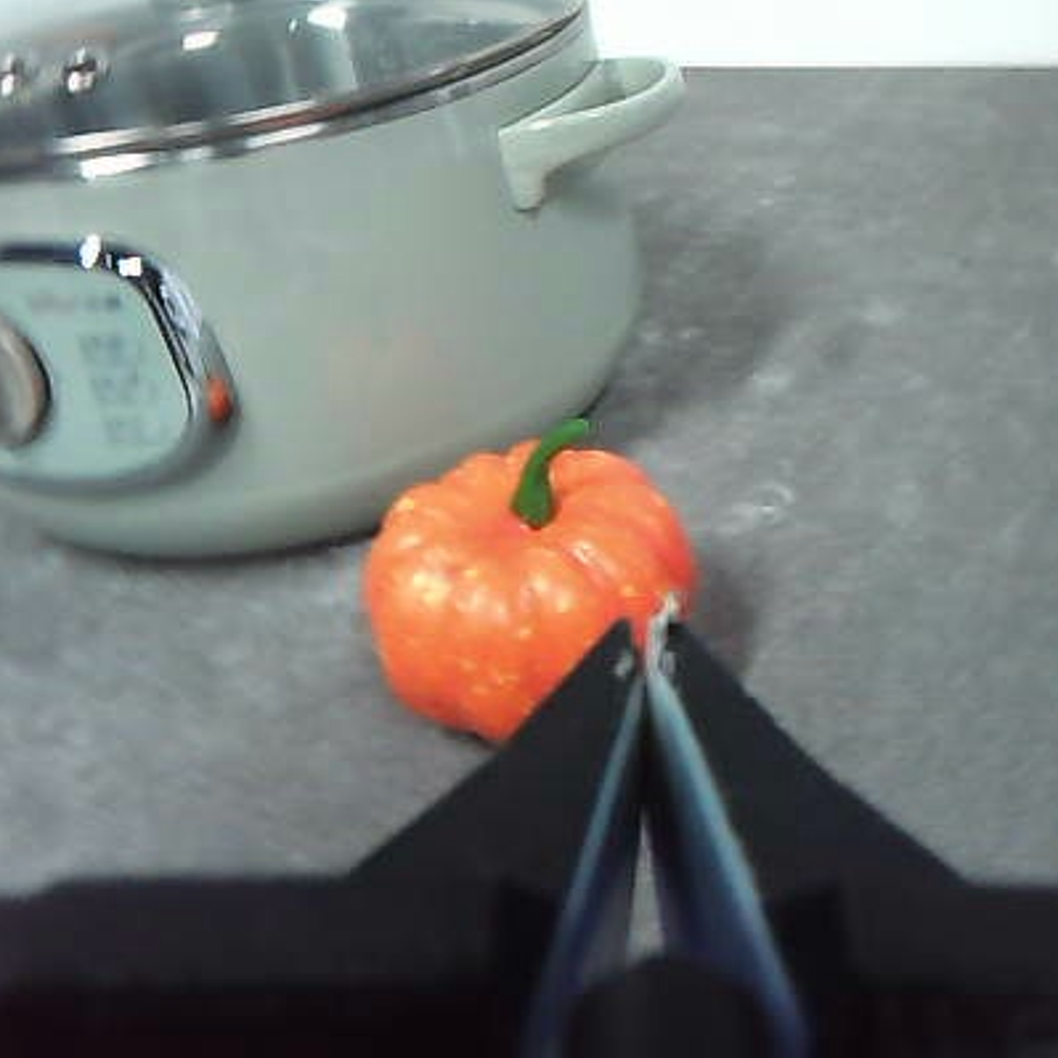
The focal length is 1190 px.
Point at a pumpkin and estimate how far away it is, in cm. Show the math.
Position in the image: (507, 595)
Opposite edges: (382, 668), (649, 476)
Size in pixels = √((649 - 382)² + (668 - 476)²) = 329 px
Real size ≈ 8.1 cm
Depth = focal length × real size / size in pixels = 1190 × 8.1 / 329 = 29.3 cm
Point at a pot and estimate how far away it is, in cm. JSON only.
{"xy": [258, 293], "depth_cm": 31.7}
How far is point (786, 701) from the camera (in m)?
0.302
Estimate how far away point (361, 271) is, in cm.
32.5
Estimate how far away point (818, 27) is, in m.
0.784
